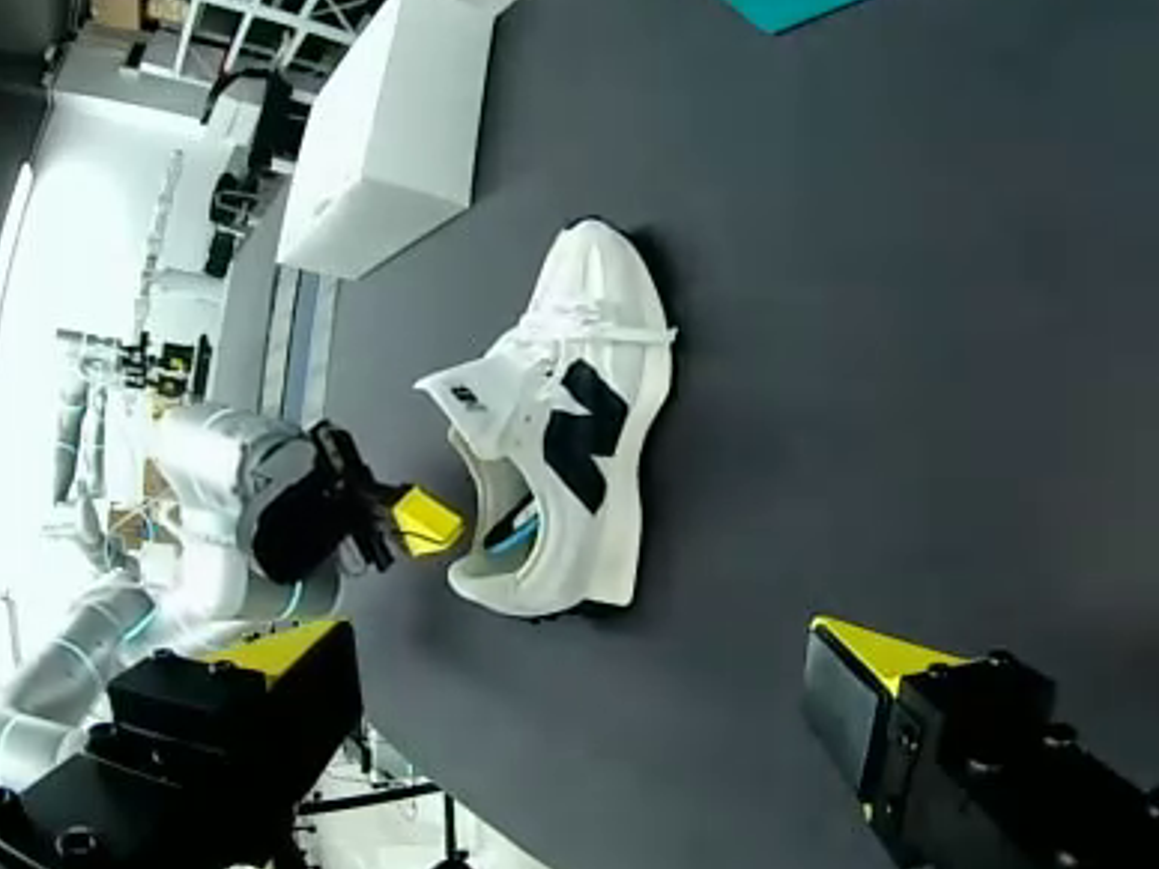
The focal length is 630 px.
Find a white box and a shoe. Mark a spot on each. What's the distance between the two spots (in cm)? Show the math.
White box: pixel (383, 171), depth ≈ 62.1 cm
Shoe: pixel (551, 419), depth ≈ 40.2 cm
Difference across the image ≈ 32.4 cm
Depth difference = 62.1 − 40.2 = 21.9 cm
Distance = √(difference across the image² + depth difference²) = √(32.4² + 21.9²) = 39.1 cm
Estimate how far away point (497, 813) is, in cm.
53.5
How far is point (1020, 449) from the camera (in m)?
0.25
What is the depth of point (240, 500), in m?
0.46
